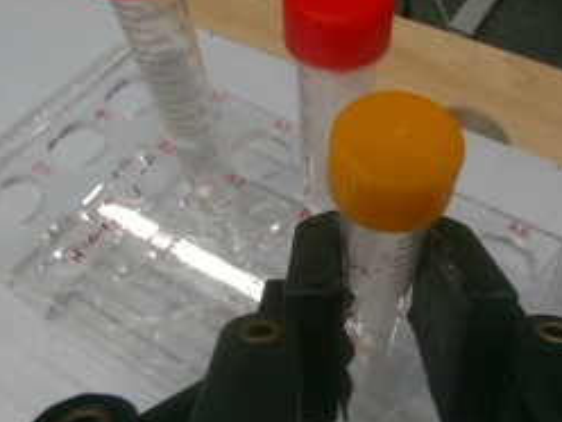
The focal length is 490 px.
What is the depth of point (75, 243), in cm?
12.6
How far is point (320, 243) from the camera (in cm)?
9.0
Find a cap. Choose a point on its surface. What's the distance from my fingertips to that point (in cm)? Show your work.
Where the fingertips would meet: at (369, 257), depth ≈ 11.2 cm
Cap: at (395, 148), depth ≈ 6.4 cm
Forward = object depth − fingertip depth = 6.4 − 11.2 = -4.8 cm
Right of the fingertips ≈ 0.0 cm
Down from the fingertips ≈ -1.7 cm
Distance = √(forward² + right² + down²) = √((-4.8)² + 0.0² + (-1.7)²) = 5.1 cm
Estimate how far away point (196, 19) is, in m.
0.323
